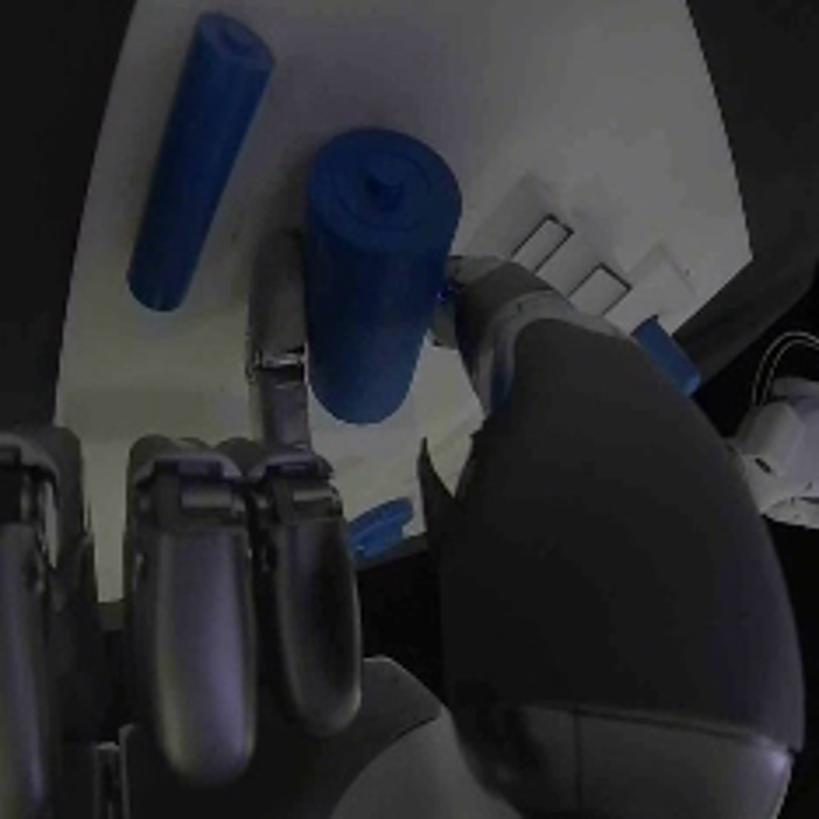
How much length does the slimmer blue bar have? I need it in cm. Leave out the unit. Answer: 5.0
